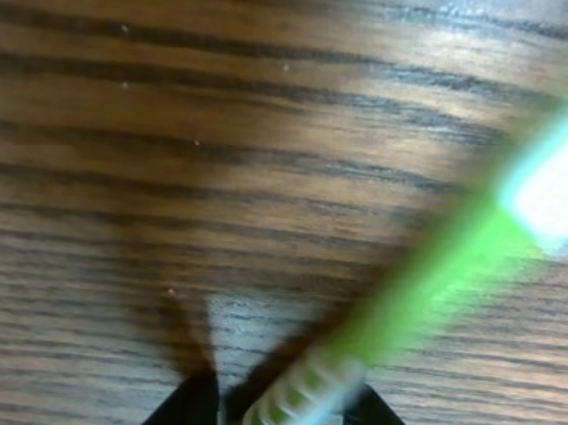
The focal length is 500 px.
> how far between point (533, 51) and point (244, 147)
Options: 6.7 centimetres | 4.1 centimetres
4.1 centimetres
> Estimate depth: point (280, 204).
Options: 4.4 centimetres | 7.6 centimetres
7.6 centimetres
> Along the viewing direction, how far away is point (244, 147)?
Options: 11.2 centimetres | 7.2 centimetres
7.2 centimetres
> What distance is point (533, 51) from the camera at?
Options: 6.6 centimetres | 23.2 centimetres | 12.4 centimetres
6.6 centimetres
